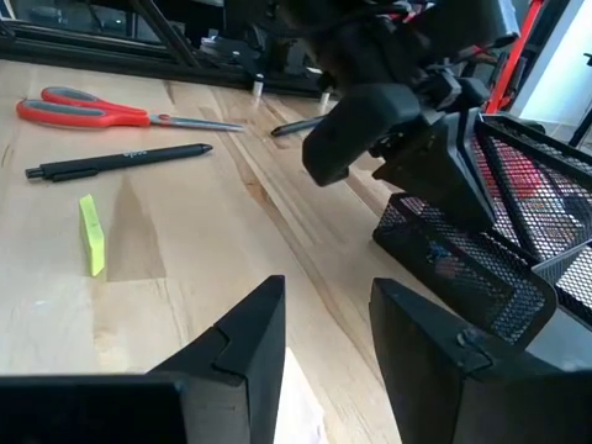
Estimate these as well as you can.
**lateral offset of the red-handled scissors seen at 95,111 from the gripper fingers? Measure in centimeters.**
left by 19 cm

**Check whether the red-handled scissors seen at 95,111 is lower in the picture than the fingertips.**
no

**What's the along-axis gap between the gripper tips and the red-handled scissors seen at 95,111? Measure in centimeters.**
about 26 cm

